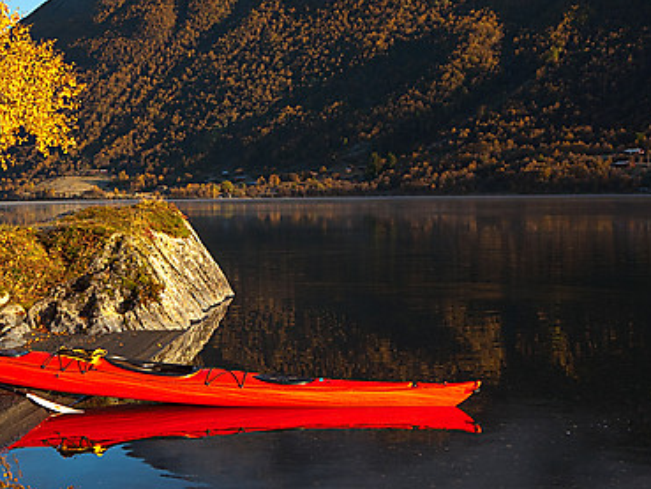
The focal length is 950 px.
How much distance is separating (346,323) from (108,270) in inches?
289

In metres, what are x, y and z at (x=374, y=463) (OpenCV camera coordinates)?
(0.71, 3.31, 14.53)

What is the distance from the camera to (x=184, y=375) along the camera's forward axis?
16834mm

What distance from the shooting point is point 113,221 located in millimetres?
31896

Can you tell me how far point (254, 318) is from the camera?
30493mm

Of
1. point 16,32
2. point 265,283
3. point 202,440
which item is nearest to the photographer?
point 202,440

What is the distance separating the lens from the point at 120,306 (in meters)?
26.8

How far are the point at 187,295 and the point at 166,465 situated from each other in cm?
1684

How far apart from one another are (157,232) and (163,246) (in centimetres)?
125

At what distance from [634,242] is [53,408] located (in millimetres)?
45617

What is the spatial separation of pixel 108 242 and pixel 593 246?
1332 inches

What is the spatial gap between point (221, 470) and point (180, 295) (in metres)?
16.4

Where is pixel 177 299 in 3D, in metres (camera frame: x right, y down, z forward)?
(-4.68, 1.73, 29.44)

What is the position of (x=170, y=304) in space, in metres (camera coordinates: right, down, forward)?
(-4.75, 1.84, 28.50)

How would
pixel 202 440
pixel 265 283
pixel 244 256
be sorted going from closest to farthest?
pixel 202 440
pixel 265 283
pixel 244 256

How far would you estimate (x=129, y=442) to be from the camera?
1556 cm

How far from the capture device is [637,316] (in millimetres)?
29652

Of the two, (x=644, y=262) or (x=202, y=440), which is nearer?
(x=202, y=440)

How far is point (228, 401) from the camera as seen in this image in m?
16.8

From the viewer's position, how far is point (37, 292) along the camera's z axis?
25.6m

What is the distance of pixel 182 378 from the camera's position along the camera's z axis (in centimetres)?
1669

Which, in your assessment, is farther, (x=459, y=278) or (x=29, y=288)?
(x=459, y=278)

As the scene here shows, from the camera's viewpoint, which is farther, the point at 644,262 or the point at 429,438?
the point at 644,262
